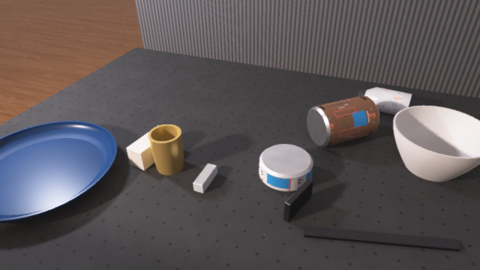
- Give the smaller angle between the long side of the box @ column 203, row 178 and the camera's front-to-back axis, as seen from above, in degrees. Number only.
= 23
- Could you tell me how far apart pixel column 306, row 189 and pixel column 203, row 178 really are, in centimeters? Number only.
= 15.9
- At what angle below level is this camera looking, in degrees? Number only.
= 35
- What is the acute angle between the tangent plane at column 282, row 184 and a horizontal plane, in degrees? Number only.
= 90
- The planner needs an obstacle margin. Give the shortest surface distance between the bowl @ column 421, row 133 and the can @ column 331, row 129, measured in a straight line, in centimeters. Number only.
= 3.2
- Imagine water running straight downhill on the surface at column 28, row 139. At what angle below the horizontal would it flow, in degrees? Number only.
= 27
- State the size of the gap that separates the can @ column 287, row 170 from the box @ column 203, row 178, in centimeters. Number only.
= 6.9
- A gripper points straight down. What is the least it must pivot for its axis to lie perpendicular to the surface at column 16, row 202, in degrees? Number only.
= 0
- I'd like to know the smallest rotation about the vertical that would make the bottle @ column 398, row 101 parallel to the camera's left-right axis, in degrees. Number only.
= 28
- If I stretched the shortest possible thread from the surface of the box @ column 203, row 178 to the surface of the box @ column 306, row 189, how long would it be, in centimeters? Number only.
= 13.1
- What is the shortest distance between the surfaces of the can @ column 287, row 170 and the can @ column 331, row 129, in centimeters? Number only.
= 4.9
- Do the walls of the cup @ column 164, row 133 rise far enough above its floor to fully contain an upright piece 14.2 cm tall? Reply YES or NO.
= NO
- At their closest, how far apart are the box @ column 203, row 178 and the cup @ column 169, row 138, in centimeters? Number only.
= 4.2
